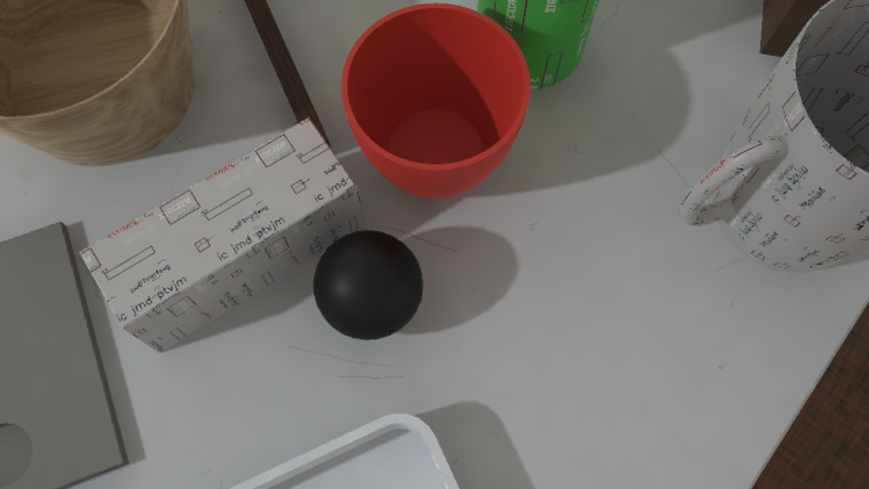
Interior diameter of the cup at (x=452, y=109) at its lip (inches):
3.4 inches
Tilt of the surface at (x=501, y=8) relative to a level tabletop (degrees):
90 degrees
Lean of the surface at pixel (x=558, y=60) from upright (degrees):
0 degrees
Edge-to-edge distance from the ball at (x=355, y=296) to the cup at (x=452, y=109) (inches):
1.0 inches
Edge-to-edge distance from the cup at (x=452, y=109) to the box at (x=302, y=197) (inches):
0.5 inches
